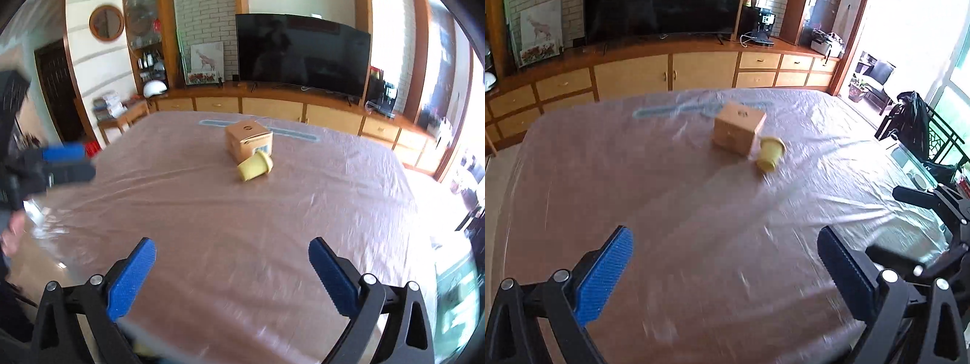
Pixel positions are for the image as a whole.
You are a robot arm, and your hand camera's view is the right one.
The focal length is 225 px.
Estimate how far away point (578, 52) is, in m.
1.290
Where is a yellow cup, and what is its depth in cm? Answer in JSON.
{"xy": [769, 153], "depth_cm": 28.6}
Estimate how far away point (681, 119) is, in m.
0.345
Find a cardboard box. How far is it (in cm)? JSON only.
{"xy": [739, 133], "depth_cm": 28.4}
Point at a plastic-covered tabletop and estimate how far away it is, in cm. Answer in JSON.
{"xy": [660, 193], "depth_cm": 24.3}
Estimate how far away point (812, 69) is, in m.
2.118
